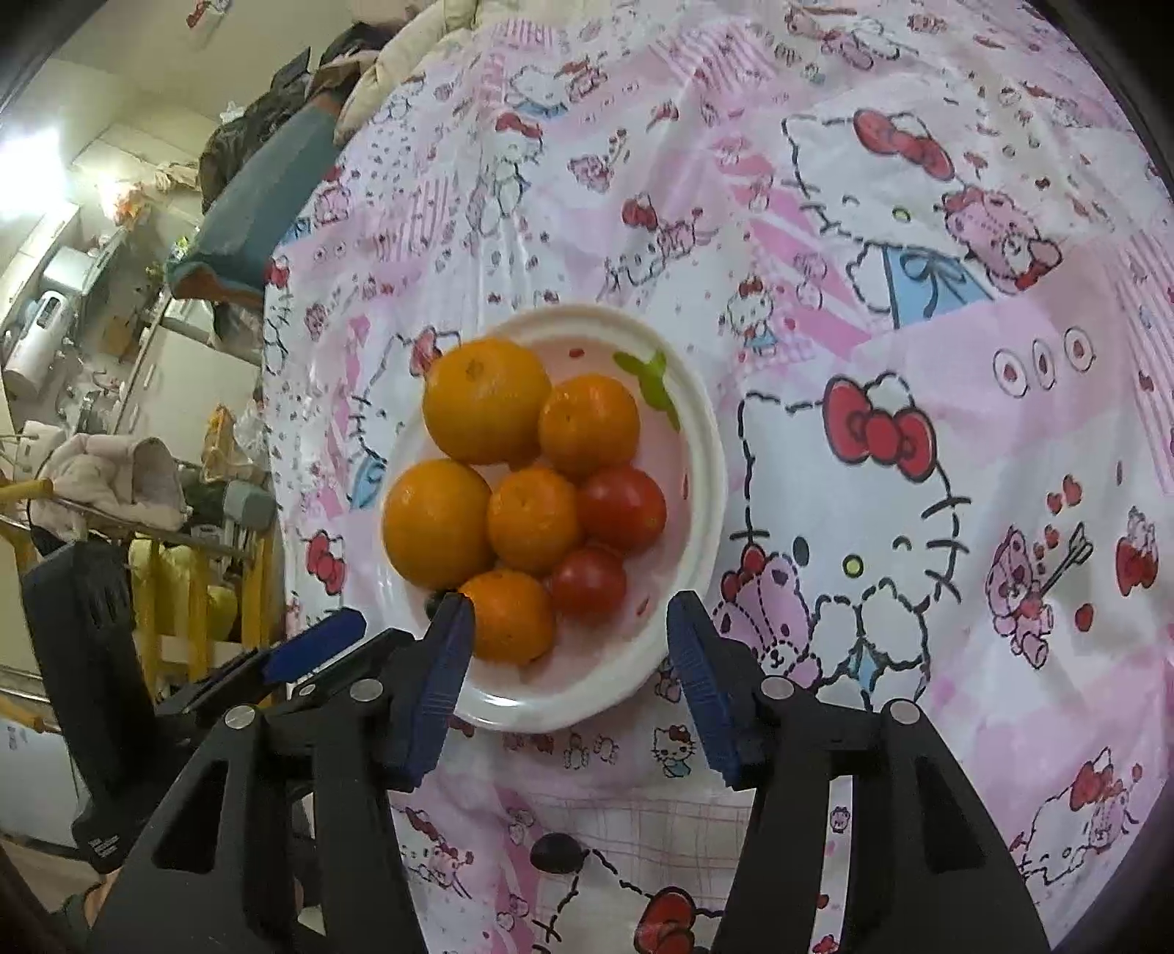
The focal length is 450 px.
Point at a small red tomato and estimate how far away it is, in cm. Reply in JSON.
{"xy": [621, 501], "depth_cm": 16.1}
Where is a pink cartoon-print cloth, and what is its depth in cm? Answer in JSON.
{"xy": [894, 223], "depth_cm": 13.0}
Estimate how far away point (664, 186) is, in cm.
20.7
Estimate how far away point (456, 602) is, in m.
0.11
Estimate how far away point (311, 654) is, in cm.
18.3
